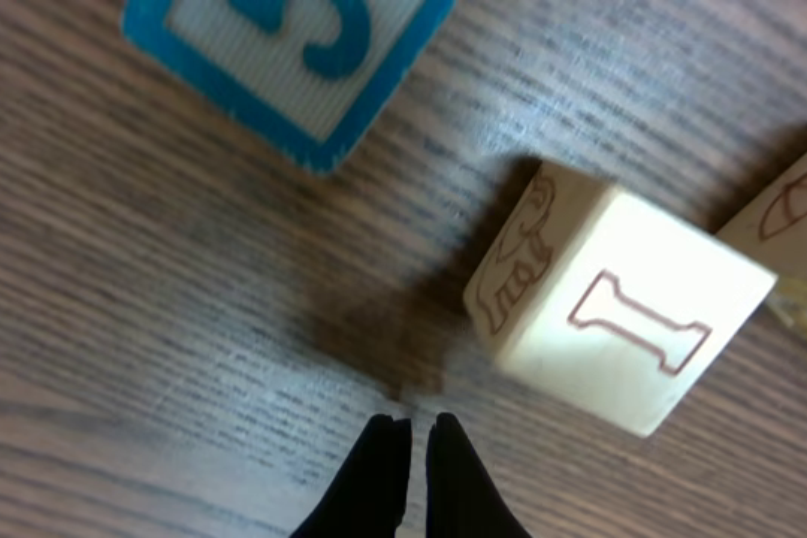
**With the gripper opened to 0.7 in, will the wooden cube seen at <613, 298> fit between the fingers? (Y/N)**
N.

